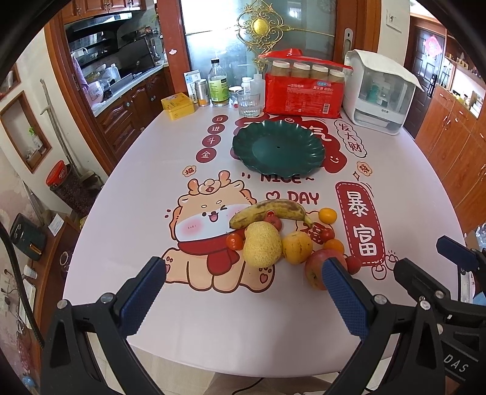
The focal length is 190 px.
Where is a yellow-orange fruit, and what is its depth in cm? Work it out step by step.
Position in the image: (297, 247)
Endpoints: (291, 232), (304, 262)
Span in pixels = √((304 - 291)² + (262 - 232)²) = 33 px
Real span ≈ 5.0 cm
Distance = focal length · real span / span in pixels = 190 · 5.0 / 33 = 28.8 cm
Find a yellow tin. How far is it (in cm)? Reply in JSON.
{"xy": [177, 106], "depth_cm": 59.9}
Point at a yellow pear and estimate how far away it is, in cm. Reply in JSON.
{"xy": [261, 245], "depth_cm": 25.9}
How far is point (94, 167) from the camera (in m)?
1.11
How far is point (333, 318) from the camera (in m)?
0.24
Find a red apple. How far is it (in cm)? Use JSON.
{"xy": [316, 269], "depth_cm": 24.3}
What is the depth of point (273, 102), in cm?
55.2
